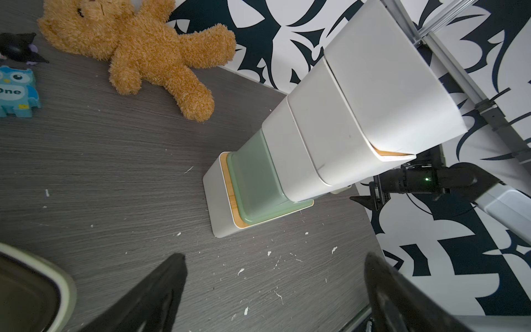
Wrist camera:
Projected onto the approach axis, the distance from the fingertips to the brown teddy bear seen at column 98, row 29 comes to 12.2 inches.
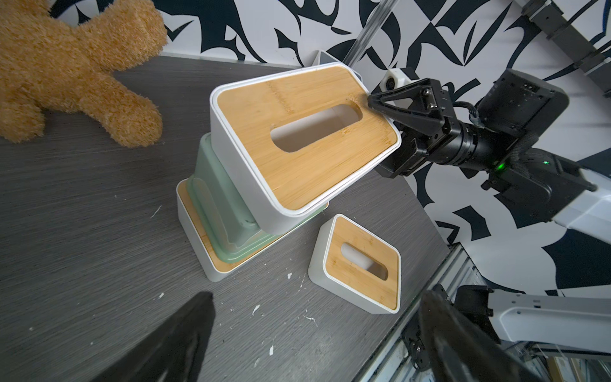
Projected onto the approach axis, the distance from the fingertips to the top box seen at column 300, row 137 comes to 5.4 inches.
